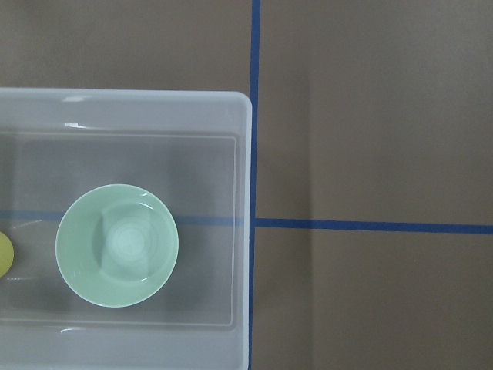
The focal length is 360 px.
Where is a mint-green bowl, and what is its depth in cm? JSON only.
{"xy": [117, 243], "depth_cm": 39.4}
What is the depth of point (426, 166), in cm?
40.4
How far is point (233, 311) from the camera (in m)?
0.39
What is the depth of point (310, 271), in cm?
39.2
